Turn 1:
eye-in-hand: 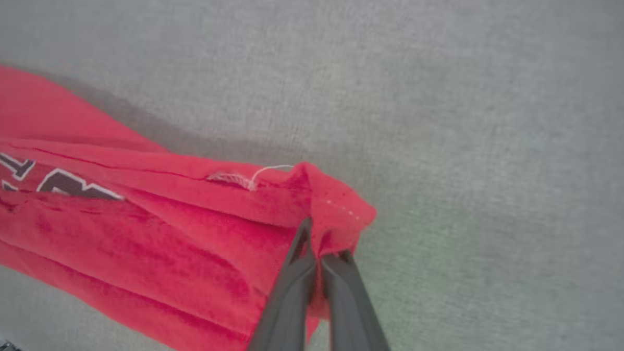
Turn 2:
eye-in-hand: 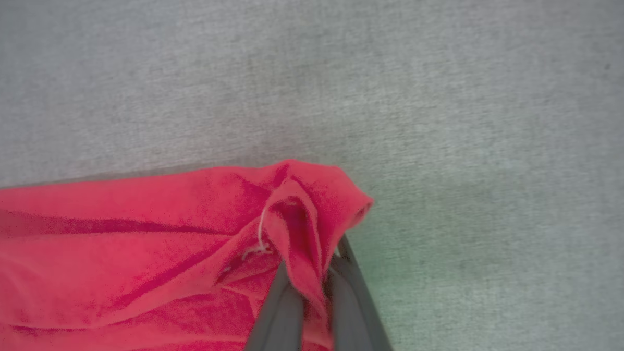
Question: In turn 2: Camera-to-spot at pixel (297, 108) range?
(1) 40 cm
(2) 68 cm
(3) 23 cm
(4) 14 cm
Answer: (4) 14 cm

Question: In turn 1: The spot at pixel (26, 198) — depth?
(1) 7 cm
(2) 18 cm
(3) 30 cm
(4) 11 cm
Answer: (2) 18 cm

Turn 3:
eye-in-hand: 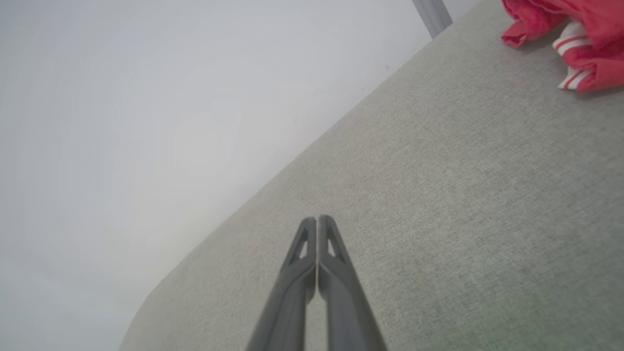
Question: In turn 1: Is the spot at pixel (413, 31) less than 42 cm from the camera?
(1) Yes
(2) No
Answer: (1) Yes

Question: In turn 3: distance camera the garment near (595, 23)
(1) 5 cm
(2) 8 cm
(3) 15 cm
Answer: (3) 15 cm

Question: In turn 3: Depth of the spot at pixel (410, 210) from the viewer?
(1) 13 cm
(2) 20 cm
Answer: (2) 20 cm

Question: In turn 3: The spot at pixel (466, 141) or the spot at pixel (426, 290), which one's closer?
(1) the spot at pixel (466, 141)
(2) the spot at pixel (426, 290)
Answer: (2) the spot at pixel (426, 290)

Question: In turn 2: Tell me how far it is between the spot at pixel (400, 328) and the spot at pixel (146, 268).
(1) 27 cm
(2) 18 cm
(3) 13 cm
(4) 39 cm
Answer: (3) 13 cm

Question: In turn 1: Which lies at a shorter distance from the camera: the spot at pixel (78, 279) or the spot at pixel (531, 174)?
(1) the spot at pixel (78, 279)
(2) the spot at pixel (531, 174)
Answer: (2) the spot at pixel (531, 174)

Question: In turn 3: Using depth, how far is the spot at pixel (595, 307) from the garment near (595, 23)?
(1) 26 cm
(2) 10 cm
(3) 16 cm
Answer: (3) 16 cm

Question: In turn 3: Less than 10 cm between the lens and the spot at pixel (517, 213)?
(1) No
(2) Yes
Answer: (1) No

